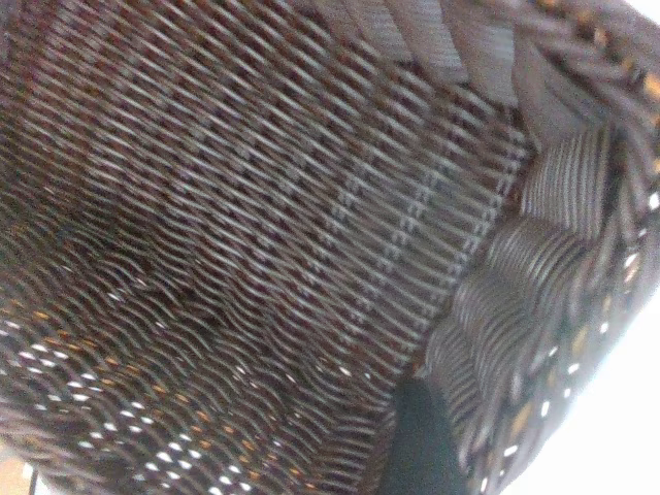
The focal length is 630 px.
Query: Find the distance between the surface at (414, 441) and the camera. A rough figure will do.
Result: ~10 centimeters
